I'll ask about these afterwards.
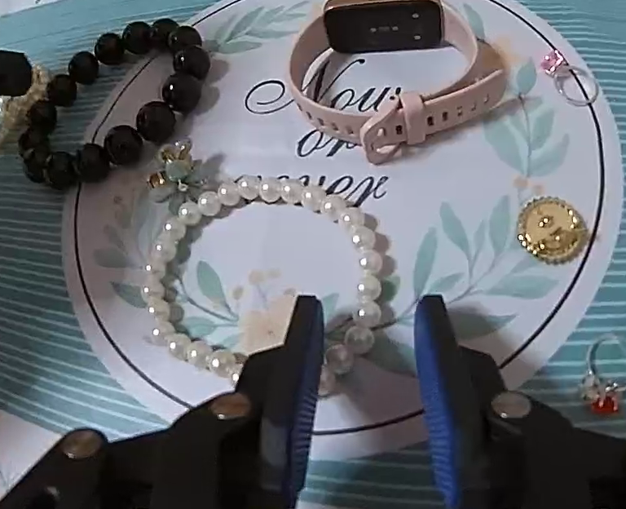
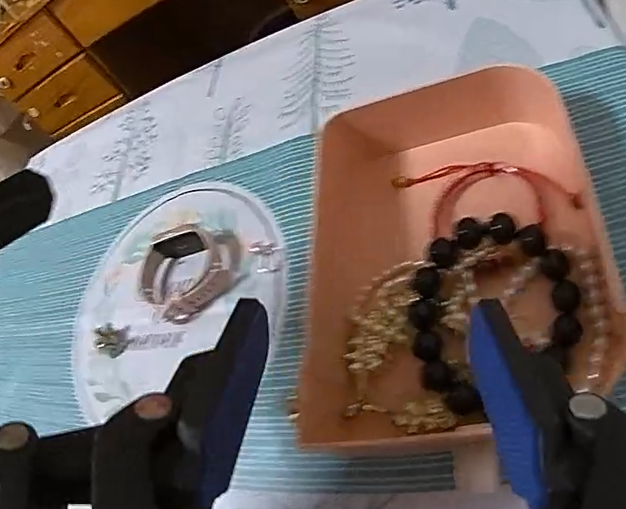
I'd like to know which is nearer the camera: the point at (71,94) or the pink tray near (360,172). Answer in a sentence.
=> Depth-wise, of the point at (71,94) and the pink tray near (360,172), the nearer is the pink tray near (360,172).
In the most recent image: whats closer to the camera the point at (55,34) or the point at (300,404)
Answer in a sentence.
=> Of the point at (55,34) and the point at (300,404), nearest the camera position is the point at (300,404).
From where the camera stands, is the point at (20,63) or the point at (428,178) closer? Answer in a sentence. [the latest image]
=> Comparing how far the point at (20,63) and the point at (428,178) are from the camera, the nearer is the point at (428,178).
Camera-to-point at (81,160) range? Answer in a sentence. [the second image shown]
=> The point at (81,160) appears at a camera distance of 20.0 inches.
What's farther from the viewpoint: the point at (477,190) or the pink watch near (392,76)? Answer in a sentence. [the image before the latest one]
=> Seen from the camera, of the point at (477,190) and the pink watch near (392,76) the further one is the pink watch near (392,76).
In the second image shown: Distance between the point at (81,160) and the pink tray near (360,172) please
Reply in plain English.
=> Straight-line distance, the point at (81,160) to the pink tray near (360,172): 14.6 inches.
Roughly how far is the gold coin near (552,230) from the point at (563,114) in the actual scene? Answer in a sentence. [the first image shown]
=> The real-world distance between the gold coin near (552,230) and the point at (563,114) is approximately 1.9 inches.
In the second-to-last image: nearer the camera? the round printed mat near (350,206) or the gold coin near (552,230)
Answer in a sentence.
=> The round printed mat near (350,206) and the gold coin near (552,230) differ in depth, and the closer of them is the gold coin.
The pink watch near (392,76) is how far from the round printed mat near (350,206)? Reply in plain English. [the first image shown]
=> Straight-line distance, the round printed mat near (350,206) to the pink watch near (392,76): 2.2 inches.
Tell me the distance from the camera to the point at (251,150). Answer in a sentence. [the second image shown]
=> The camera sees the point at (251,150) at a depth of 14.4 inches.
